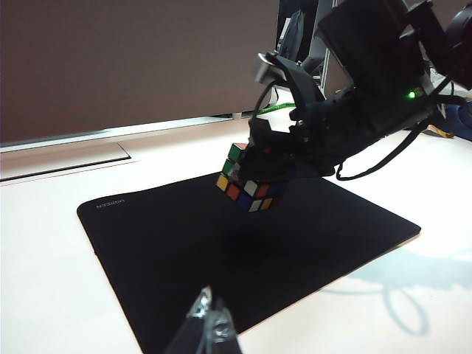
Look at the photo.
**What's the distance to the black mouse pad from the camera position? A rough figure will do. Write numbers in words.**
thirty-eight centimetres

